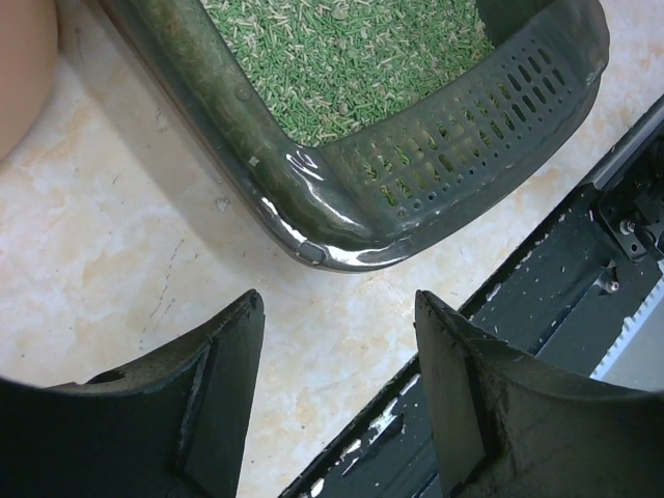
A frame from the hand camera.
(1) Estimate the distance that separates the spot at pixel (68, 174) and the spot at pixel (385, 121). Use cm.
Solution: 17.9 centimetres
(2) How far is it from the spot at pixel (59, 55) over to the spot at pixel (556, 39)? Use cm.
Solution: 29.5 centimetres
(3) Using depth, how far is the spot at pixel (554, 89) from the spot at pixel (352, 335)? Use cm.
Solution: 20.0 centimetres
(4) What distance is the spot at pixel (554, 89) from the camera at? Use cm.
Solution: 24.3 centimetres
